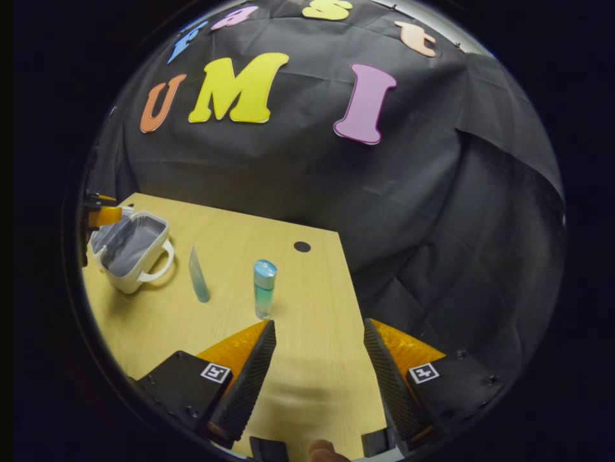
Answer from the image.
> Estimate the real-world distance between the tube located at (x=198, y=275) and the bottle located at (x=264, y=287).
Best guess: 136 mm.
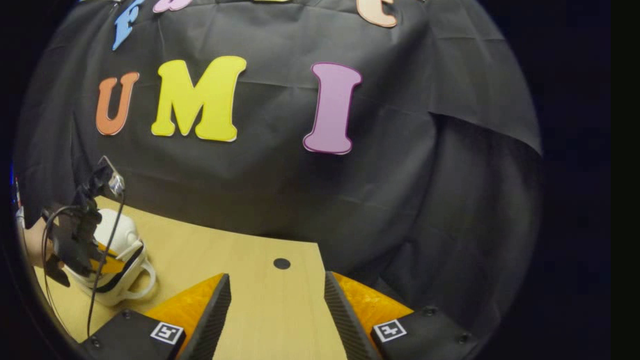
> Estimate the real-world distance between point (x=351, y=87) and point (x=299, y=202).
Best guess: 443 mm.
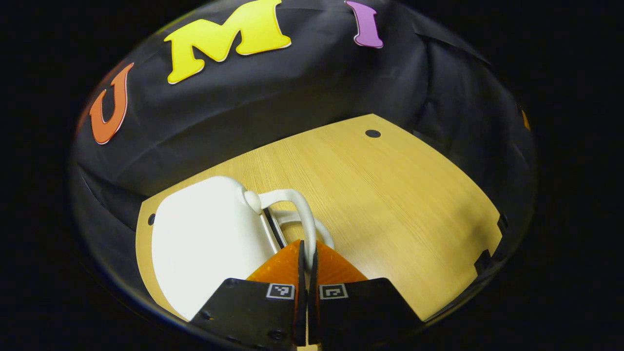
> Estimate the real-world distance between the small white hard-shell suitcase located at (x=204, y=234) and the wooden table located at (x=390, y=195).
Best guess: 313 mm.
